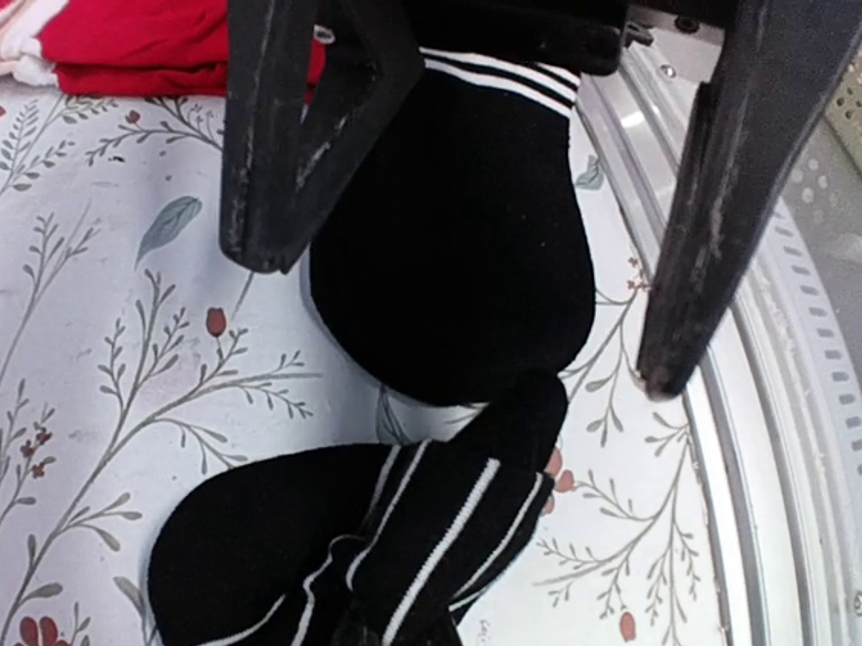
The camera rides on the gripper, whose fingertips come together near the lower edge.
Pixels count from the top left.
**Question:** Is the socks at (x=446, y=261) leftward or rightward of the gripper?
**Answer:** Right.

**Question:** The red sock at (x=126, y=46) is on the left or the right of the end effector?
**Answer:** Left.

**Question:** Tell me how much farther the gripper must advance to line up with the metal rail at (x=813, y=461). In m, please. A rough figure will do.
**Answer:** ~0.06 m.

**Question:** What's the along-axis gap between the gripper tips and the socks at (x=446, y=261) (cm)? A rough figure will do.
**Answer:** ~8 cm.

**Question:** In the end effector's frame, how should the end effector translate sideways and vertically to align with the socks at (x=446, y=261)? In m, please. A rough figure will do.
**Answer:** Right by 0.01 m, up by 0.05 m.

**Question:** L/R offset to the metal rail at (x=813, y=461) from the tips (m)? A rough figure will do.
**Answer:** Right by 0.16 m.

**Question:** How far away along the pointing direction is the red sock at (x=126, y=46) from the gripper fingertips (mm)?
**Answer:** ~118 mm.

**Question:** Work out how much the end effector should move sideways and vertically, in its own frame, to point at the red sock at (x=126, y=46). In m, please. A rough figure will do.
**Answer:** Left by 0.10 m, up by 0.13 m.

